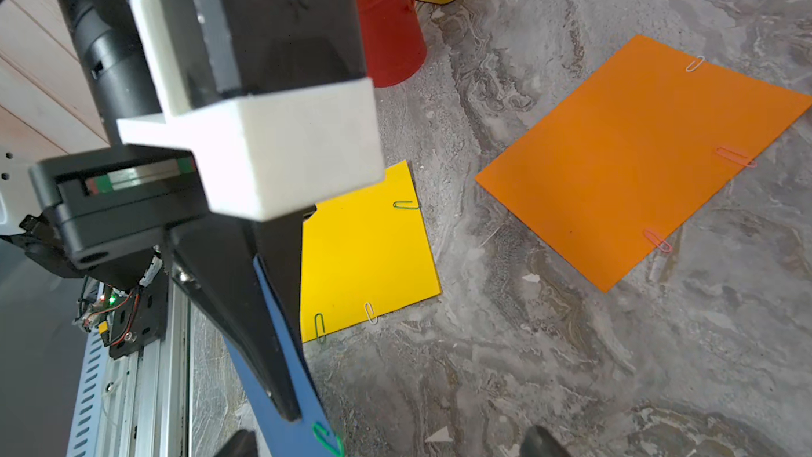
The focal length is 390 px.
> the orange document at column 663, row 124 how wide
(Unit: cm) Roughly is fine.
About 21 cm.
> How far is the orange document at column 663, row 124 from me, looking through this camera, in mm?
It's roughly 335 mm from the lens.
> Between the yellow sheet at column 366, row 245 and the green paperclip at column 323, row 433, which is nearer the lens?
The green paperclip, it seems.
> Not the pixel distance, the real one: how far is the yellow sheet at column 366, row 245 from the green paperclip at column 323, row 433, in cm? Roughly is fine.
The distance is about 25 cm.
